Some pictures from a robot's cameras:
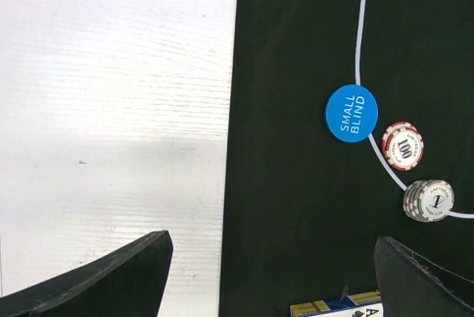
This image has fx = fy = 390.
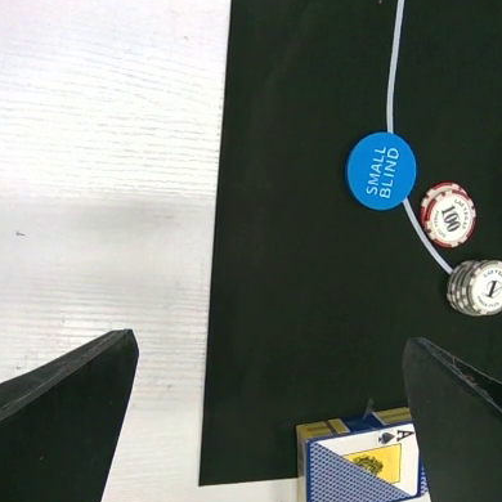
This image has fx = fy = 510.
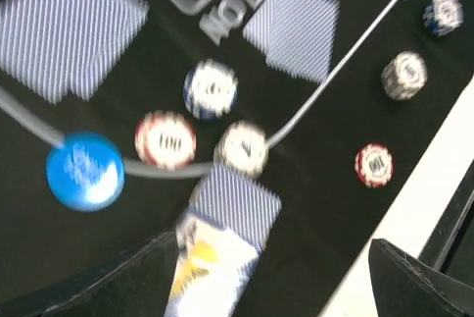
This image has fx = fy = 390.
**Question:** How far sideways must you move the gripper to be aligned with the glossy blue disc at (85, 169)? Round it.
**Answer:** 14 centimeters left.

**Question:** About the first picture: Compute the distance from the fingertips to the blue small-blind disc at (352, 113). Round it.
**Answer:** 22 centimeters in a straight line.

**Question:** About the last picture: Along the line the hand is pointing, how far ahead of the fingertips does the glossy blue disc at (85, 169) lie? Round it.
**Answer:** 10 centimeters ahead.

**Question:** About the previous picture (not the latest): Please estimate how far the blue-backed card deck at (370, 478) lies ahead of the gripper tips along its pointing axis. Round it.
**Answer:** That'd be 4 centimeters.

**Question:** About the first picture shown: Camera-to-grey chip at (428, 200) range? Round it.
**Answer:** The depth is 36 centimeters.

